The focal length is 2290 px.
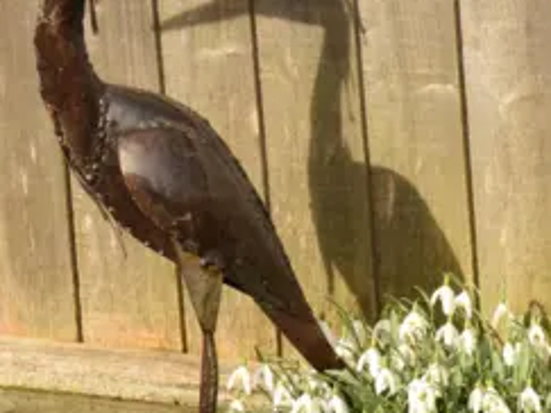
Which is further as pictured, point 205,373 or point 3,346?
point 3,346

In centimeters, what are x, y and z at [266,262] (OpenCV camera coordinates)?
(-2, 11, 466)

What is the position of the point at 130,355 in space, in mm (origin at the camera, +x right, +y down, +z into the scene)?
(-344, 352, 5440)

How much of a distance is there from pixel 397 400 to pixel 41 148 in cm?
123

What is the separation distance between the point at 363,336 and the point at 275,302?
0.35 m

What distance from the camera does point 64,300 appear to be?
18.2ft

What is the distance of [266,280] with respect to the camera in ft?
15.3

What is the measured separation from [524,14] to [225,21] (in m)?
0.71

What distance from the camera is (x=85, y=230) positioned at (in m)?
5.45

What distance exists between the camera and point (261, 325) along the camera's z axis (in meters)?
5.30

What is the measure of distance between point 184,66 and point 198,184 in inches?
29.7

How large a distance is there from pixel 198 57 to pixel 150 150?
745mm

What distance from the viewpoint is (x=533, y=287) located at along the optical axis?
16.3 feet

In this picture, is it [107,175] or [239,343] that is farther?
[239,343]

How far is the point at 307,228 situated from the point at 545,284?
57 centimetres

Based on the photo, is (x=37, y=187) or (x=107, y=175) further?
(x=37, y=187)

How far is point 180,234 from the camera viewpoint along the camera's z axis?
14.9ft

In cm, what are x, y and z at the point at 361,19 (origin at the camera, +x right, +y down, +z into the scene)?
(19, -41, 500)

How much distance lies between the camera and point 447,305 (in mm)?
4865

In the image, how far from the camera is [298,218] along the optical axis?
518 cm

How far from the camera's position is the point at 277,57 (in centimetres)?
511
